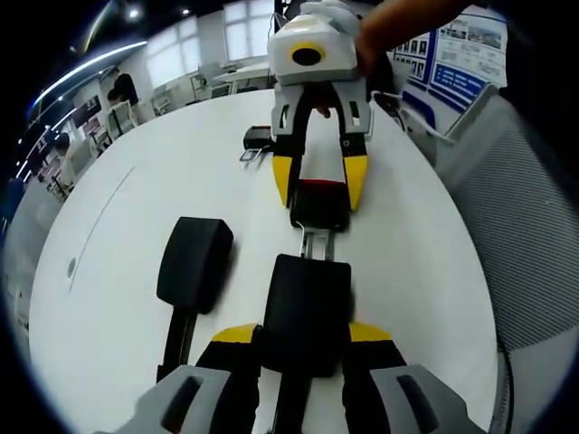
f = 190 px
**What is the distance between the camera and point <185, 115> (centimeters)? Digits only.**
43.8

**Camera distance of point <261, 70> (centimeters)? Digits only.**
121.3

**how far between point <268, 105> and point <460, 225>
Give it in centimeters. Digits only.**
45.2

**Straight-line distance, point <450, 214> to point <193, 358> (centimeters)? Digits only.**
29.0

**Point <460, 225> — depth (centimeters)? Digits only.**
16.2

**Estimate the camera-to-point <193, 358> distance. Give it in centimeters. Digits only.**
10.3

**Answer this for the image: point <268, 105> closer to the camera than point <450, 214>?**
no

